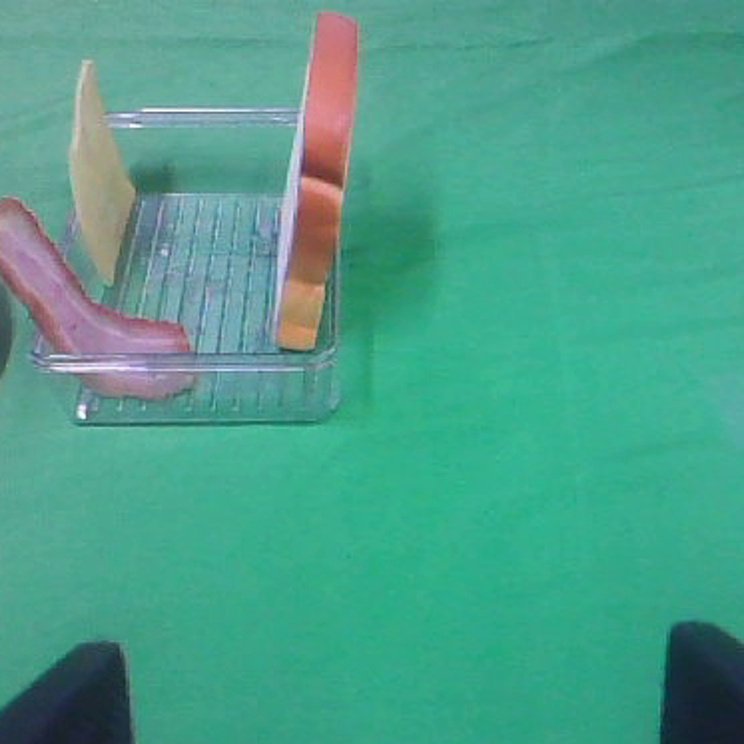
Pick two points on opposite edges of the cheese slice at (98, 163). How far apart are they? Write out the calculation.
Actual size ≈ 9.6 cm
Endpoints: (81, 67), (116, 261)
Apparent size = √((116 - 81)² + (261 - 67)²) = 197 px
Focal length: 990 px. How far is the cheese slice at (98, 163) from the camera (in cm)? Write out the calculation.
Depth = focal length · actual size / apparent size = 990 · 9.6 / 197 = 48.2 cm
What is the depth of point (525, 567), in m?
0.41
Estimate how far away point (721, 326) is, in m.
0.51
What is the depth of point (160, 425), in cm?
46.3
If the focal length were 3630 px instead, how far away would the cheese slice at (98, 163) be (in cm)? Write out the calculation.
Depth = focal length · actual size / apparent size = 3630 · 9.6 / 197 = 176.9 cm
